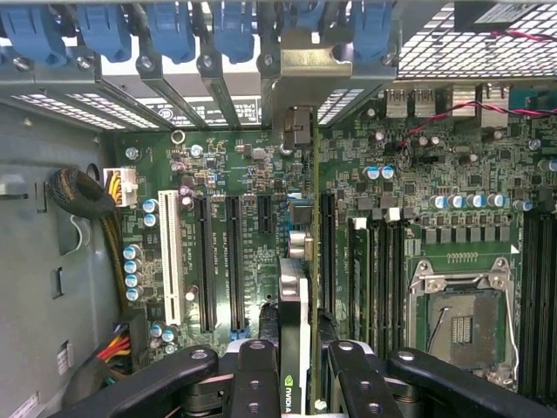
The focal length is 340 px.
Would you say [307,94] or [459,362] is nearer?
[307,94]

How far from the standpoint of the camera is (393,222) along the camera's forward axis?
0.227 m

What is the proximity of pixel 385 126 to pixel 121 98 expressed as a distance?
0.161 m

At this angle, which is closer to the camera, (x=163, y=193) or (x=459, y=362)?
(x=163, y=193)

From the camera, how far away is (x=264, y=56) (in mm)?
116

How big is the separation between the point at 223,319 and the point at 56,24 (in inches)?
7.31

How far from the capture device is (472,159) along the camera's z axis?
0.220m

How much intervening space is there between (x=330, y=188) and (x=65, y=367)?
18.1cm

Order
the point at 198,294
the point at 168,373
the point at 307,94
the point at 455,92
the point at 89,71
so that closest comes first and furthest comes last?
the point at 168,373
the point at 89,71
the point at 307,94
the point at 455,92
the point at 198,294

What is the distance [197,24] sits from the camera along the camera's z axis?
4.27 inches

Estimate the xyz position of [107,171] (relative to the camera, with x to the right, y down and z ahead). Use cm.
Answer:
(-10.0, -2.2, 20.0)

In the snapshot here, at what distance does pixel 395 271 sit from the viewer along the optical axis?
23.2 centimetres

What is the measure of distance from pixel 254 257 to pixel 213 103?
109 millimetres

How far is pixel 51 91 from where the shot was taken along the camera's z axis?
12.2 cm

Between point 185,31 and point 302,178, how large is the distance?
5.40 inches

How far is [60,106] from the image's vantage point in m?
0.147

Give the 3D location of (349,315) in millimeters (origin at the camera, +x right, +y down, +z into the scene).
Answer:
(49, 73, 234)

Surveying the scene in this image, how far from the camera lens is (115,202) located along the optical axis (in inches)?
7.69

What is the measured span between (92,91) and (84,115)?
5.1 cm

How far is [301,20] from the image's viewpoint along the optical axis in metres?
0.107

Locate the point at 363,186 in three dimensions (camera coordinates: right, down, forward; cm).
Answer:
(5.6, -1.5, 23.0)

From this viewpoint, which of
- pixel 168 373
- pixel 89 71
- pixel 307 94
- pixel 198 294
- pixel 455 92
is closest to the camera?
pixel 168 373

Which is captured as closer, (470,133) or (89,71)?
(89,71)
